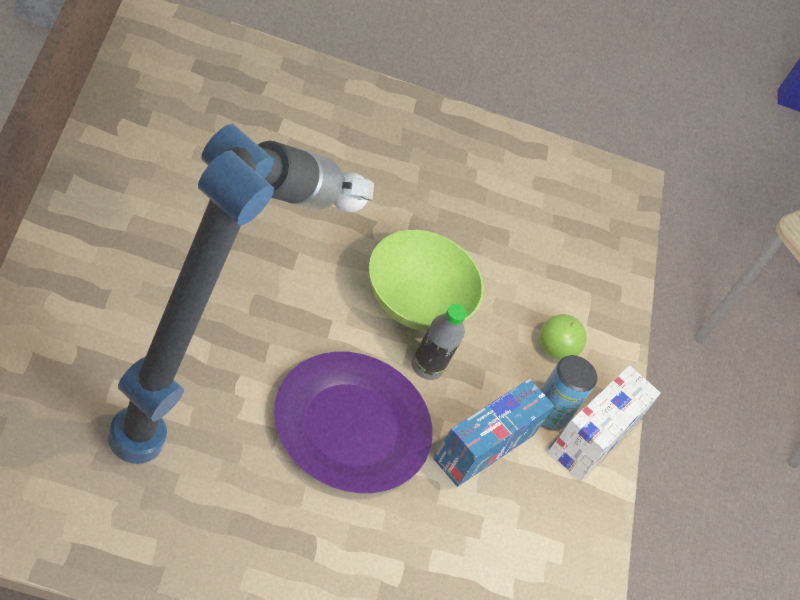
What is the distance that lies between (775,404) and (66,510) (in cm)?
212.7

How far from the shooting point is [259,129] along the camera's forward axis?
8.344 ft

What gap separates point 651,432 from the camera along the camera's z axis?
137.96 inches

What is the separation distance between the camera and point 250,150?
5.955 ft

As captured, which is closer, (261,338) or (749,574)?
(261,338)

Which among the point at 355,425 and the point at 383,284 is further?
the point at 383,284

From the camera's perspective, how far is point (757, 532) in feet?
11.23

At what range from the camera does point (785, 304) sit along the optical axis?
12.706 feet

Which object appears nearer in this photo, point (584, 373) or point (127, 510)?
point (127, 510)

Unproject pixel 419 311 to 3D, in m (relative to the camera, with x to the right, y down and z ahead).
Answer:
(0.031, 0.019, 2.410)

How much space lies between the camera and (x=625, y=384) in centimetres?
232.0

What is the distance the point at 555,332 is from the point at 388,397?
300 millimetres

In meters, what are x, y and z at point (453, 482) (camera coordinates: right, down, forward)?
(0.080, 0.273, 2.243)

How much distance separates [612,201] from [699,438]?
103.9 centimetres

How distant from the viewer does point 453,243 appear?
2431 mm

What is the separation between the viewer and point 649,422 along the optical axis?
11.548ft

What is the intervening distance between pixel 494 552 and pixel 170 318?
628 millimetres
